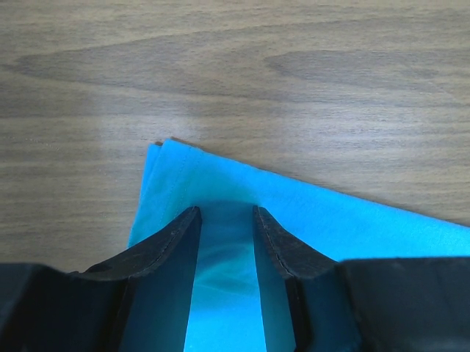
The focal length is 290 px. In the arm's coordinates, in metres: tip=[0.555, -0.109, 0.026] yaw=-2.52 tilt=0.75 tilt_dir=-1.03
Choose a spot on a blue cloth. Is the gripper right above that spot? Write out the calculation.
Blue cloth: at (345, 226)
Spot straight below the gripper: (225, 209)
Gap right in the image ≈ 0.066 m
Gap up in the image ≈ -0.012 m
Image right, in the arm's axes = (cos(yaw), sin(yaw)) = (cos(-2.52), sin(-2.52)) = (-0.813, -0.582)
Image up, in the arm's axes = (-sin(yaw), cos(yaw)) = (0.582, -0.813)
Move = gap right × image right + gap up × image up = 0.066 × (-0.813, -0.582) + (-0.012) × (0.582, -0.813) = (-0.061, -0.029) m
New position = tip + move = (0.555, -0.109) + (-0.061, -0.029) = (0.494, -0.138) m
Length of the move = √((-0.061)² + (-0.029)²) = 0.068 m
Lined up (within 0.02 m)? 0.068 ≥ 0.02, so no
